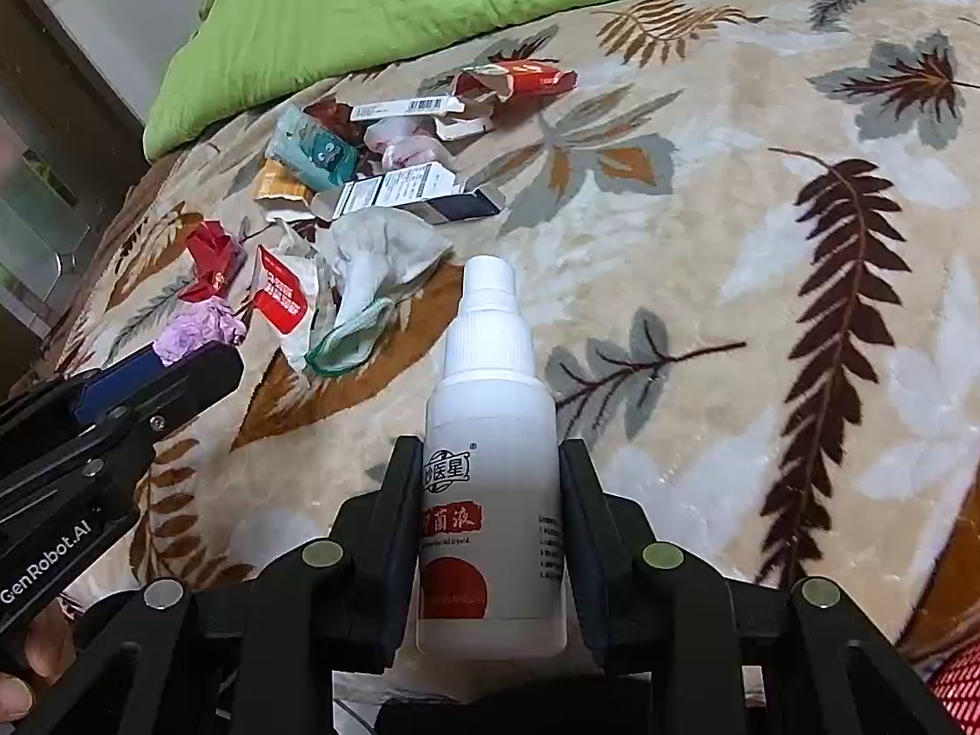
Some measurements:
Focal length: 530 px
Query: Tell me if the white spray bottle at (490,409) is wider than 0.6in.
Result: yes
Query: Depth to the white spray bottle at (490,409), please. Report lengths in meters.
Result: about 0.121m
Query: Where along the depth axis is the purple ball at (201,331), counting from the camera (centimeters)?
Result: about 17.7cm
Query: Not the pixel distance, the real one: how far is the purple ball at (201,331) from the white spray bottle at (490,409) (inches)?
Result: about 4.8in
